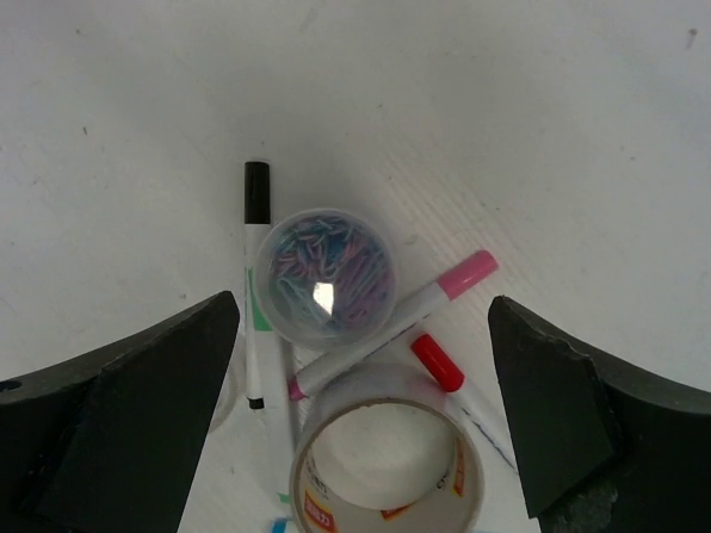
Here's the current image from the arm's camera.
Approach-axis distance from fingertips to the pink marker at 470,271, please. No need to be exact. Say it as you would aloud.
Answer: six centimetres
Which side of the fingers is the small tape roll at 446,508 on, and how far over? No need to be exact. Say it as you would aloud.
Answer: right: four centimetres
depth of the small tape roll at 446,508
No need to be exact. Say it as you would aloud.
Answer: twenty-three centimetres
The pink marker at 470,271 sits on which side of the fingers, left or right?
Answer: right
